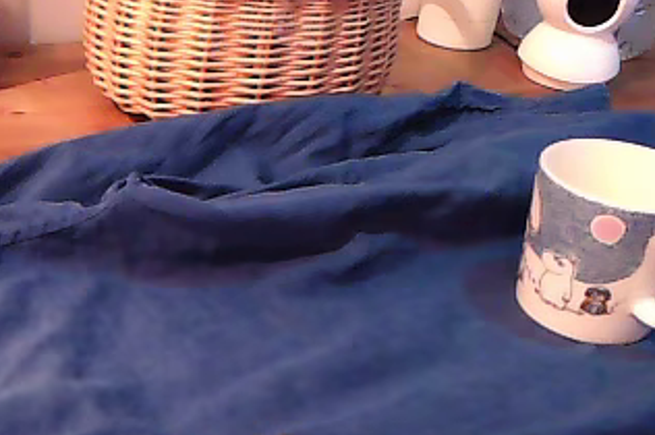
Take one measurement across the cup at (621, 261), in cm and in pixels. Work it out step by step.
Actual size ~ 10.9 cm
Edges: (608, 343), (641, 145)
Size in the image = sqrt((641 - 608)**2 + (343 - 145)**2) = 201 px
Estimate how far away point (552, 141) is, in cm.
56.5
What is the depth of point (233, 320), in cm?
46.3
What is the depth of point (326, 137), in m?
0.592
